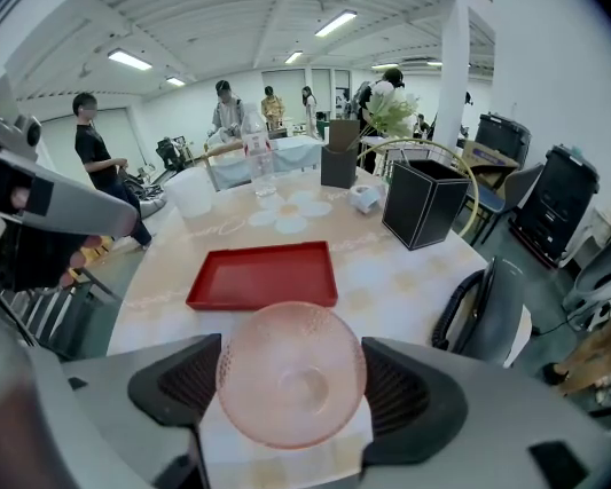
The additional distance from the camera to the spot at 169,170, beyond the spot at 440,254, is 115.6 inches.
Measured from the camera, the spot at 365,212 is 12.7 inches away.
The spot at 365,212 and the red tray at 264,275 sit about 8.6 inches from each other.
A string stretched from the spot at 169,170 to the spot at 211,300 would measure 182.3 inches.
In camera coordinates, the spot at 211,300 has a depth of 8.2 inches.
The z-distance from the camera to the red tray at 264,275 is 9.3 inches.
